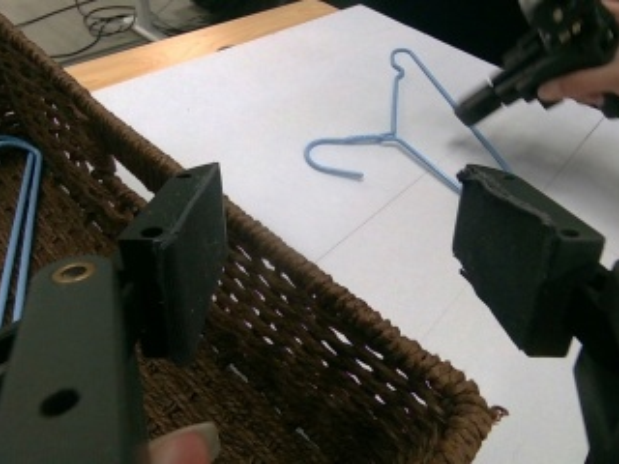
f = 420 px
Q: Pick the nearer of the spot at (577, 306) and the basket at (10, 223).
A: spot at (577, 306)
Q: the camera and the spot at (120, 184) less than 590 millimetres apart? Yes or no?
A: Yes
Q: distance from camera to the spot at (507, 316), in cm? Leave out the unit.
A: 9.1
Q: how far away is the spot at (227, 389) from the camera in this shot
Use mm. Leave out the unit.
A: 237
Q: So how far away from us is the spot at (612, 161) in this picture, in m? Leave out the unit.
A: 0.447
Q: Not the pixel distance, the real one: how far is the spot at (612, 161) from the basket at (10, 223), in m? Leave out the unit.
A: 0.563
